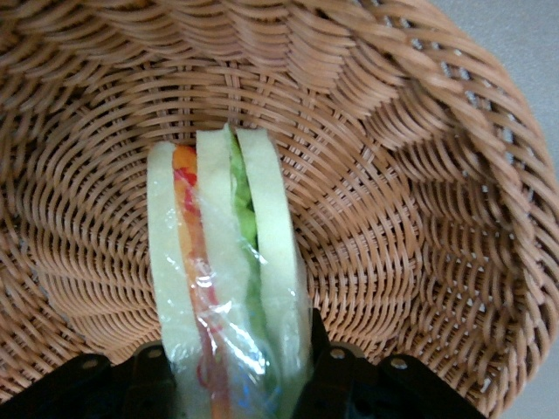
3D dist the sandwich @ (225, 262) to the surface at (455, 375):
0.134 m.
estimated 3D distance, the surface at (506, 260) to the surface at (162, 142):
0.137 m.
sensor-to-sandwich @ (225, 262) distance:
0.111 m.
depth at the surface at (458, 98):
0.094 m.
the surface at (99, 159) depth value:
0.155 m.
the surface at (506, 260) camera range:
0.125 m.
